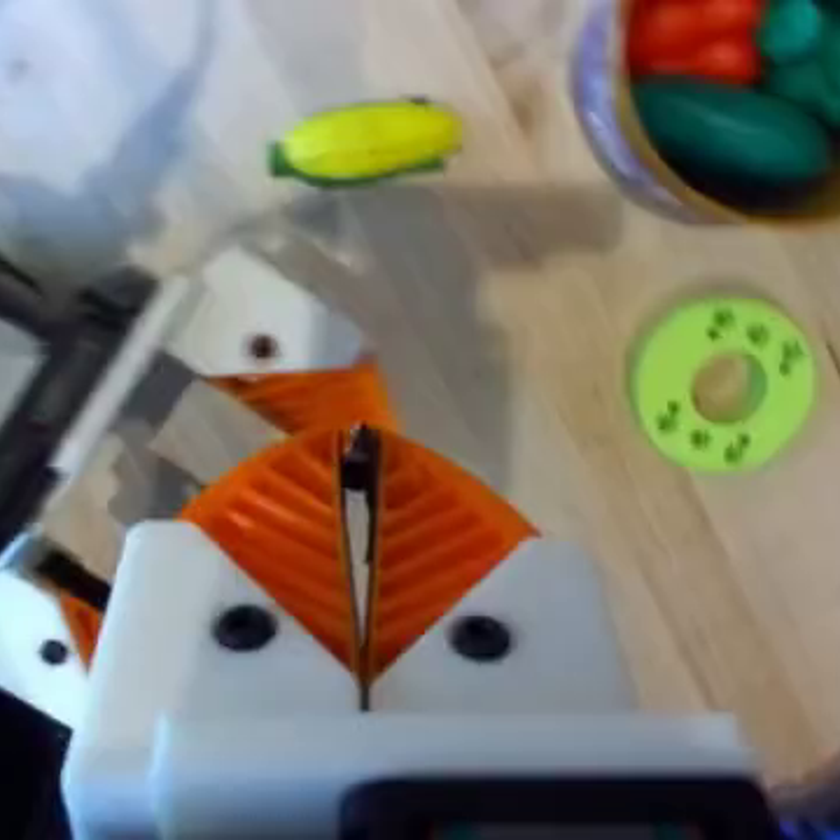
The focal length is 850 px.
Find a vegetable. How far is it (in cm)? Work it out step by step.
Pixel: (367, 141)
Edge pixels: (270, 153), (460, 134)
Apparent size = sqrt((460 - 270)^2 + (153 - 134)^2) = 191 px
Actual size ≈ 8.9 cm
Distance from the camera = focal length * actual size / apparent size = 850 * 8.9 / 191 = 39.6 cm
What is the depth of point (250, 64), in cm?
41.3
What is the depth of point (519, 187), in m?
0.423
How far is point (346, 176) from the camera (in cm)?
39.5
